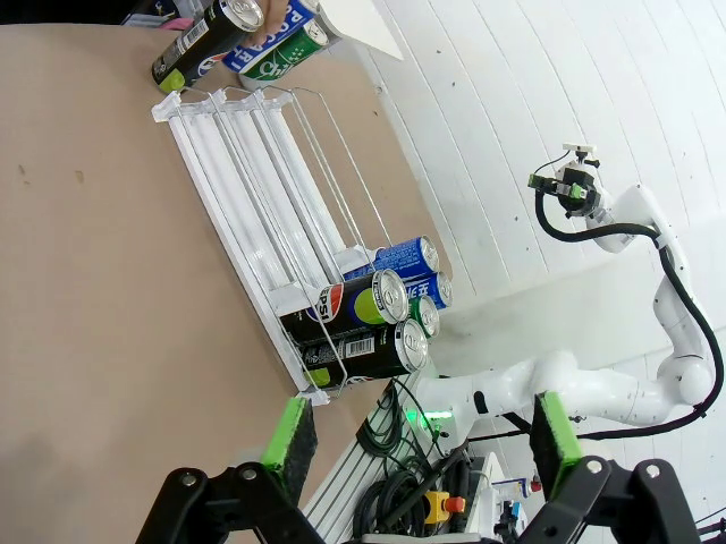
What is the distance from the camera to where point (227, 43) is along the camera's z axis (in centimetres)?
35.6

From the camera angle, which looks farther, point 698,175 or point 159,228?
point 698,175

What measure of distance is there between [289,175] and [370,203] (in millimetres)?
232

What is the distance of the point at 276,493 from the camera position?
8.9 centimetres

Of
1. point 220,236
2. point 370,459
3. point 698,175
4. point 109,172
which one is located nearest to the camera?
point 109,172

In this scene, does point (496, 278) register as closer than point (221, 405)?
No

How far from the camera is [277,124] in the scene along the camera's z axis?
556mm

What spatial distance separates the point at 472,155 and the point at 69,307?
6.092ft

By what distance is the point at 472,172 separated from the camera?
6.165ft

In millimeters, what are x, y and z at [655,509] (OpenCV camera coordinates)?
(76, 60, 74)

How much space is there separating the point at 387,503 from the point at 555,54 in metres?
1.864

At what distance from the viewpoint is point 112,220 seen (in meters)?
0.318

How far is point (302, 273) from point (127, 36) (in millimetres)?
369

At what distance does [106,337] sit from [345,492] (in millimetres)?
556

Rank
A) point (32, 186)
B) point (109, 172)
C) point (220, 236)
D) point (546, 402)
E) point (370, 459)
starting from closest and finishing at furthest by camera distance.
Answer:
point (546, 402), point (32, 186), point (109, 172), point (220, 236), point (370, 459)

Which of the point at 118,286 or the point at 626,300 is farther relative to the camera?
the point at 626,300

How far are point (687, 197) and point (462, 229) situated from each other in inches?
45.96

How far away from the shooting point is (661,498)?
7.6 cm

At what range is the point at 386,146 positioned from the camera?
0.902 metres

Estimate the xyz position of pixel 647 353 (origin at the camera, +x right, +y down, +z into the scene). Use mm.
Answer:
(1402, 372, 1658)

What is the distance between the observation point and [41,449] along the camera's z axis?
0.693 ft

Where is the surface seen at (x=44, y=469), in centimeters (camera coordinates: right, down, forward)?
(-22.8, 13.8, 20.7)

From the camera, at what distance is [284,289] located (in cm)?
44.9
